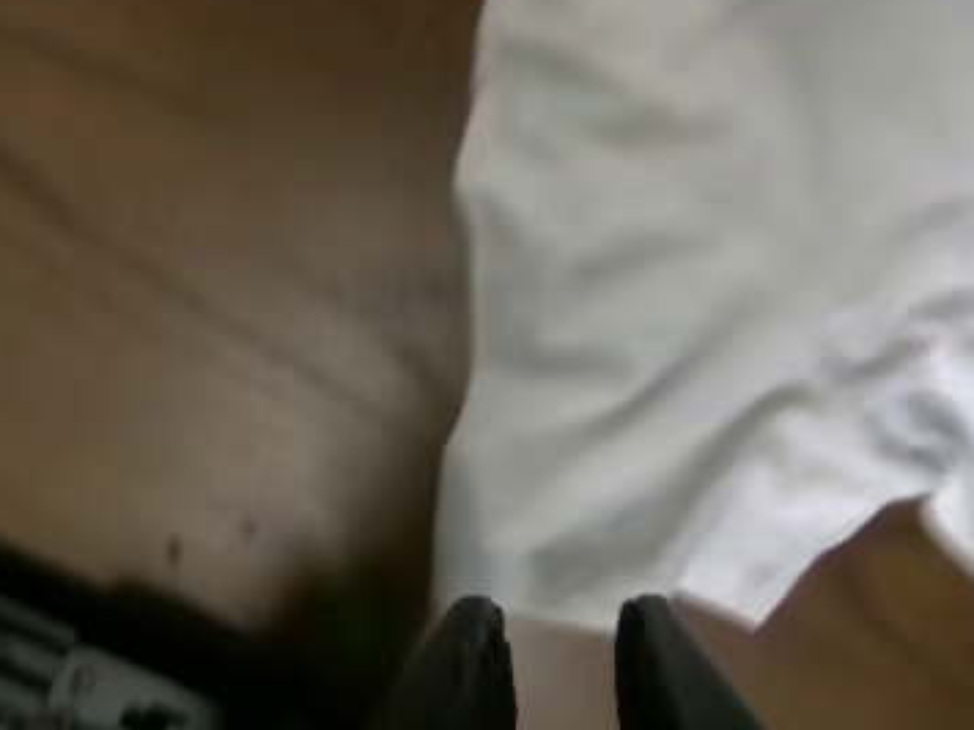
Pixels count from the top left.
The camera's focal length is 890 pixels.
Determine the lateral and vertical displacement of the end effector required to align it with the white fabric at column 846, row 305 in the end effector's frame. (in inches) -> Go 4.1 in to the right and 2.7 in down.
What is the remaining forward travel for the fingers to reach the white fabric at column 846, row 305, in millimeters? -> Close to 231 mm.
